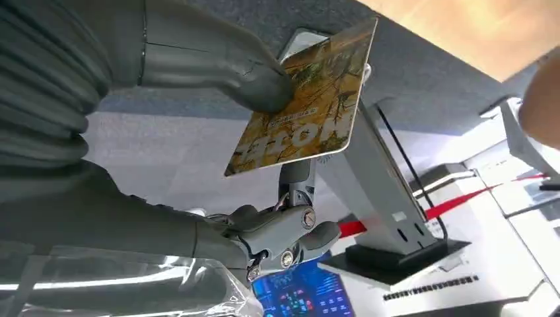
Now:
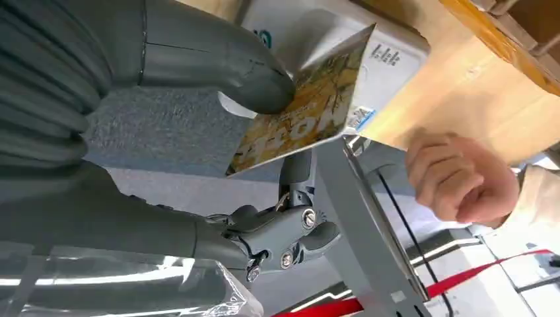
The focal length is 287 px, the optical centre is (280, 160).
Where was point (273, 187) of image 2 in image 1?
hidden
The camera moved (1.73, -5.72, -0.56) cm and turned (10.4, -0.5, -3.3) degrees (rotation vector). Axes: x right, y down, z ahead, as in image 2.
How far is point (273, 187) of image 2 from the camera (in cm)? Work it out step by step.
Match in image 1: hidden, so can't triangulate
Depth ≈ 195.6 cm
